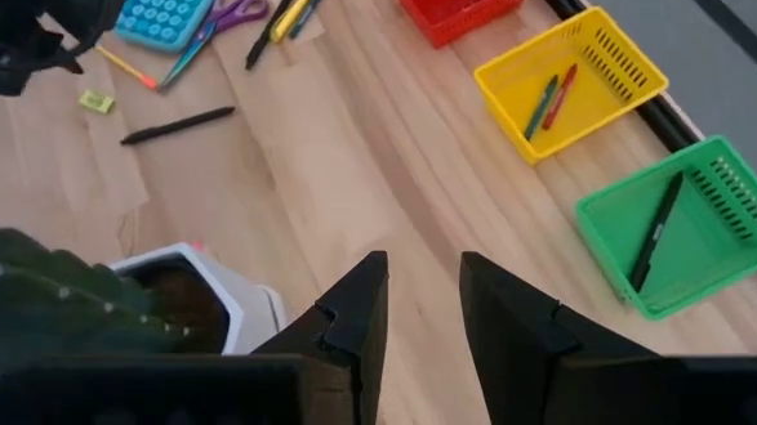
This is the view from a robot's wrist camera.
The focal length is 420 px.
Relative to the gripper, the black pen at 657,231 is on the right.
Straight-line range from the fingertips to the yellow bin crayons at 561,94: 41.2 centimeters.
From the lens, the black pen at 657,231 is about 40.0 centimeters away.
